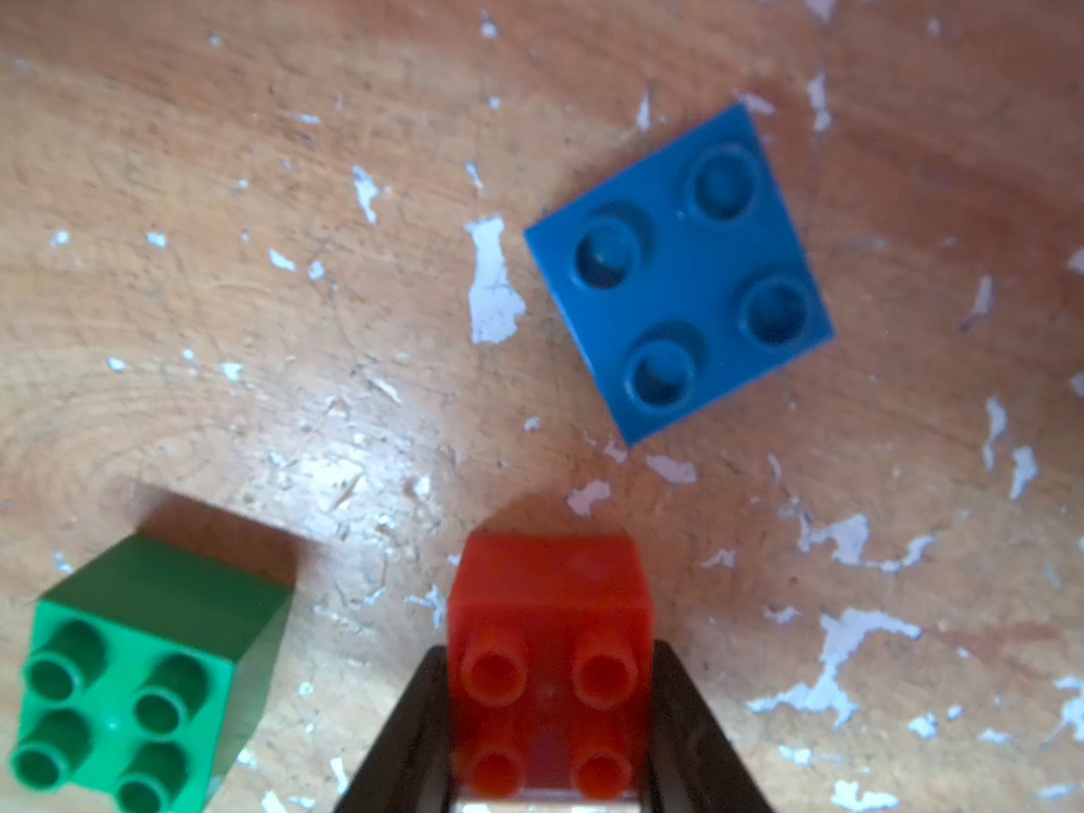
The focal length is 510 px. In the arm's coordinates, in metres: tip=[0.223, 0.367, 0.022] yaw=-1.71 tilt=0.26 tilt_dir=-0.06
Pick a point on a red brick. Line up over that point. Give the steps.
Red brick: at (546, 607)
Where the gripper would land: (552, 672)
Offset right in the picture ~ -0.001 m
Offset up in the picture ~ 0.023 m
Picture right, in the arm's axes = (cos(yaw), sin(yaw)) = (cos(-1.71), sin(-1.71)) = (-0.139, -0.990)
Picture up, in the arm's axes = (-sin(yaw), cos(yaw)) = (0.990, -0.139)
Move = offset right * picture right + offset up * picture up = -0.001 * (-0.139, -0.990) + 0.023 * (0.990, -0.139) = (0.023, -0.002) m
Goal = tip + move = (0.223, 0.367) + (0.023, -0.002) = (0.246, 0.365) m
Distance to move = sqrt(0.023**2 + (-0.002)**2) = 0.023 m
Lined up before the move (within 0.02 m)? 0.023 >= 0.02, so no
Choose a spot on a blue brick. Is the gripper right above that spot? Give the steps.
Blue brick: at (679, 276)
Where the gripper would land: (552, 672)
Offset right in the picture ~ 0.017 m
Offset up in the picture ~ 0.068 m
Picture right, in the arm's axes = (cos(yaw), sin(yaw)) = (cos(-1.71), sin(-1.71)) = (-0.139, -0.990)
Picture up, in the arm's axes = (-sin(yaw), cos(yaw)) = (0.990, -0.139)
Move = offset right * picture right + offset up * picture up = 0.017 * (-0.139, -0.990) + 0.068 * (0.990, -0.139) = (0.065, -0.026) m
Goal = tip + move = (0.223, 0.367) + (0.065, -0.026) = (0.288, 0.341) m
Distance to move = sqrt(0.065**2 + (-0.026)**2) = 0.070 m
Lined up (within 0.02 m)? 0.070 >= 0.02, so no
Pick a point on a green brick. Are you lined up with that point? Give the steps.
Green brick: at (153, 670)
Where the gripper would land: (552, 672)
Offset right in the picture ~ -0.062 m
Offset up in the picture ~ 0.011 m
Picture right, in the arm's axes = (cos(yaw), sin(yaw)) = (cos(-1.71), sin(-1.71)) = (-0.139, -0.990)
Picture up, in the arm's axes = (-sin(yaw), cos(yaw)) = (0.990, -0.139)
Move = offset right * picture right + offset up * picture up = -0.062 * (-0.139, -0.990) + 0.011 * (0.990, -0.139) = (0.020, 0.060) m
Goal = tip + move = (0.223, 0.367) + (0.020, 0.060) = (0.243, 0.427) m
Distance to move = sqrt(0.020**2 + 0.060**2) = 0.063 m
Lined up (within 0.02 m)? 0.063 >= 0.02, so no
